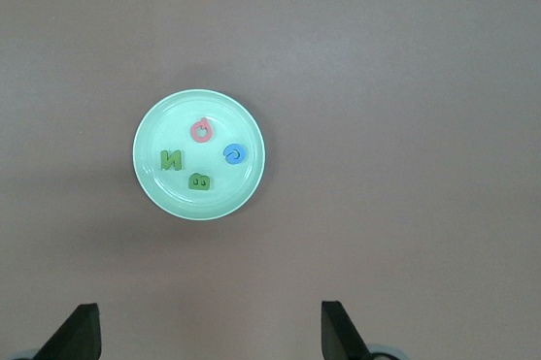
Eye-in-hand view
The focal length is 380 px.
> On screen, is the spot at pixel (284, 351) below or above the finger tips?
In the picture, the spot at pixel (284, 351) is below the finger tips.
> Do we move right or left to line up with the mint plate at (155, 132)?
It's left for the mint plate at (155, 132).
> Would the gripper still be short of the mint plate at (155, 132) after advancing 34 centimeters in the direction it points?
yes
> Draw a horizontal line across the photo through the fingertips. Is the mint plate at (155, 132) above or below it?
The mint plate at (155, 132) appears above the fingertips in the photo.
